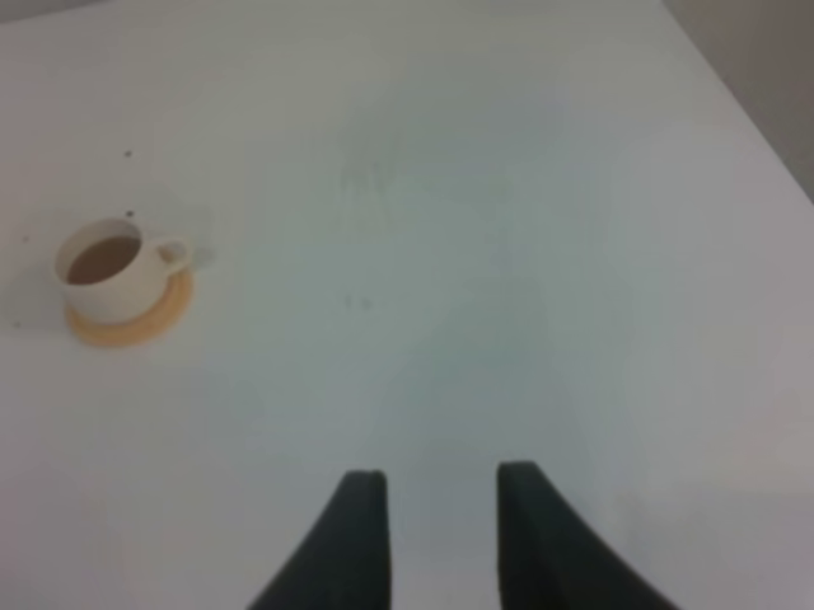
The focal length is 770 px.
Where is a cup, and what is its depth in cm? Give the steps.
Location: (122, 267)
Edge pixels: (83, 227), (157, 301)
Apparent span = sqrt((157 - 83)^2 + (301 - 227)^2) = 105 px
Actual span: about 6.1 cm
Distance from the camera = focal length * actual span / apparent span = 770 * 6.1 / 105 = 44.7 cm
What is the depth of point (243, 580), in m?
0.373
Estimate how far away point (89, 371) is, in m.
0.455
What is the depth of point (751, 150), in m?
0.543
